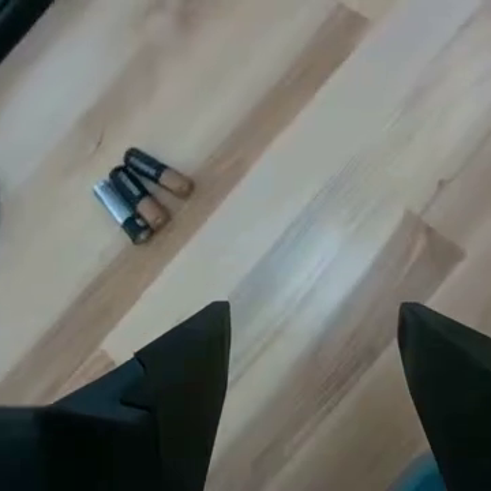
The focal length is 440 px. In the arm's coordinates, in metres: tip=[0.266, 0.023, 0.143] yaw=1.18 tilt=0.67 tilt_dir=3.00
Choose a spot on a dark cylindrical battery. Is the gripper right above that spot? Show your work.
Dark cylindrical battery: pixel (132, 224)
Where the gripper would land: (345, 360)
Error right in the picture: about -0.130 m
Error up in the picture: about 0.085 m
Picture right, in the arm's axes = (cos(yaw), sin(yaw)) = (cos(1.18), sin(1.18)) = (0.381, 0.925)
Picture up, in the arm's axes = (-sin(yaw), cos(yaw)) = (-0.925, 0.381)
Move = error right * picture right + error up * picture up = -0.130 * (0.381, 0.925) + 0.085 * (-0.925, 0.381) = (-0.128, -0.088) m
Goal = tip + move = (0.266, 0.023) + (-0.128, -0.088) = (0.138, -0.065) m
Length of the move = sqrt((-0.128)^2 + (-0.088)^2) = 0.155 m
Lined up (within 0.02 m)? 0.155 >= 0.02, so no
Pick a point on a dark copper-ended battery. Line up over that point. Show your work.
Dark copper-ended battery: pixel (142, 164)
Where the gripper would land: (345, 360)
Error right in the picture: about -0.124 m
Error up in the picture: about 0.124 m
Picture right, in the arm's axes = (cos(yaw), sin(yaw)) = (cos(1.18), sin(1.18)) = (0.381, 0.925)
Picture up, in the arm's axes = (-sin(yaw), cos(yaw)) = (-0.925, 0.381)
Move = error right * picture right + error up * picture up = -0.124 * (0.381, 0.925) + 0.124 * (-0.925, 0.381) = (-0.162, -0.067) m
Goal = tip + move = (0.266, 0.023) + (-0.162, -0.067) = (0.104, -0.044) m
Length of the move = sqrt((-0.162)^2 + (-0.067)^2) = 0.175 m
Already lined up (within 0.02 m)? 0.175 >= 0.02, so no
